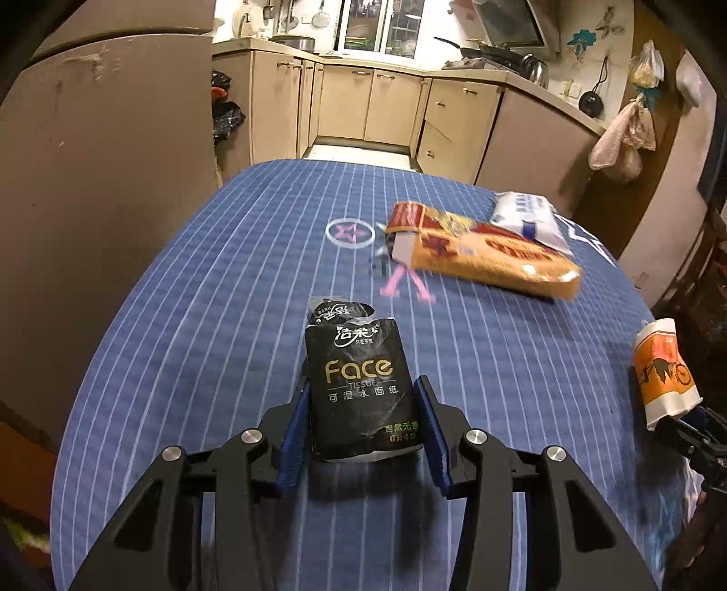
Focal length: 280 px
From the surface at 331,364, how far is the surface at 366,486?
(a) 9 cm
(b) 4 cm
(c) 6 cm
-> (c) 6 cm
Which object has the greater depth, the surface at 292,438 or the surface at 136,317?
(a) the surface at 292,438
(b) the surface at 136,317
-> (b) the surface at 136,317
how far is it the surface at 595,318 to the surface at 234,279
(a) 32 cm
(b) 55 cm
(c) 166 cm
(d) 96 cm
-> (a) 32 cm
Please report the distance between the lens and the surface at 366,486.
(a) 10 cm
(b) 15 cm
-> (a) 10 cm
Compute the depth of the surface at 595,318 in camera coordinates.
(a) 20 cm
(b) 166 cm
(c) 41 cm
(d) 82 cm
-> (a) 20 cm
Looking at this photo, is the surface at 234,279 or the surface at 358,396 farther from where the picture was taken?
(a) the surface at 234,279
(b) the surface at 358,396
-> (a) the surface at 234,279
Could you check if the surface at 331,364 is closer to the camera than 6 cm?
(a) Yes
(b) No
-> (b) No
